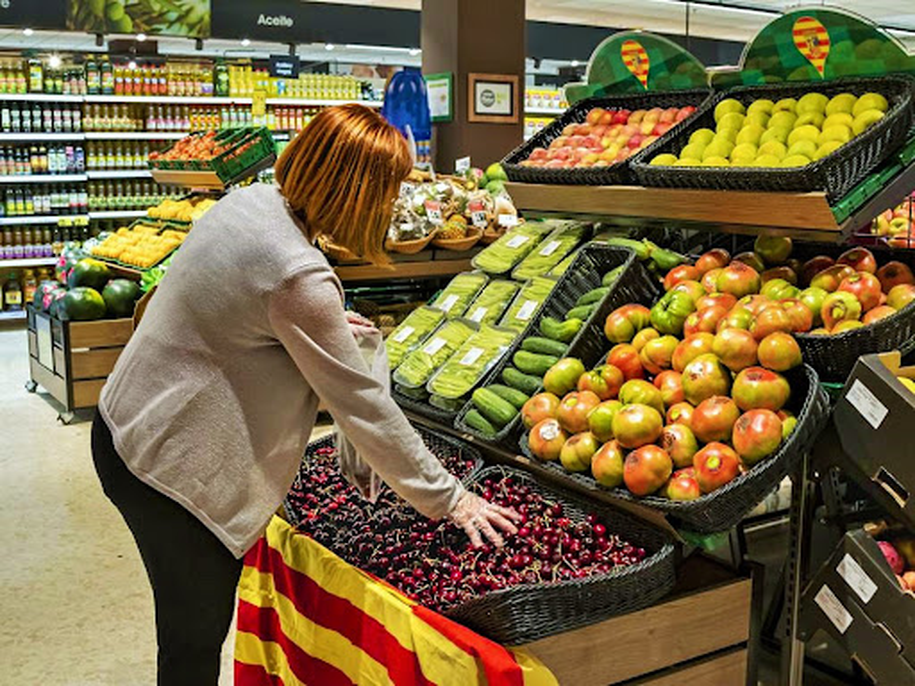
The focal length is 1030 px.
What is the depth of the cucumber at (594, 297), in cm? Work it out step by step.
Opposite edges: (575, 304), (608, 290)
True size ≈ 10.0 cm
Size in the image = √((608 − 575)² + (304 − 290)²) = 36 px
Distance = focal length × true size / size in the image = 1030 × 10.0 / 36 = 286.1 cm
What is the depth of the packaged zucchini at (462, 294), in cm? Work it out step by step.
Opposite edges: (481, 273), (446, 316)
True size ≈ 20.3 cm
Size in the image = √((481 − 446)² + (316 − 273)²) = 55 px
Distance = focal length × true size / size in the image = 1030 × 20.3 / 55 = 380.2 cm
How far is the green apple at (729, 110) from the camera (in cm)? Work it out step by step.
Opposite edges: (713, 117), (745, 108)
True size ≈ 9.5 cm
Size in the image = √((745 − 713)² + (117 − 108)²) = 33 px
Distance = focal length × true size / size in the image = 1030 × 9.5 / 33 = 296.5 cm
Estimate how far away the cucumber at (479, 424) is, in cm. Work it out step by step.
Opposite edges: (465, 412), (494, 436)
True size ≈ 10.0 cm
Size in the image = √((494 − 465)² + (436 − 412)²) = 38 px
Distance = focal length × true size / size in the image = 1030 × 10.0 / 38 = 271.1 cm
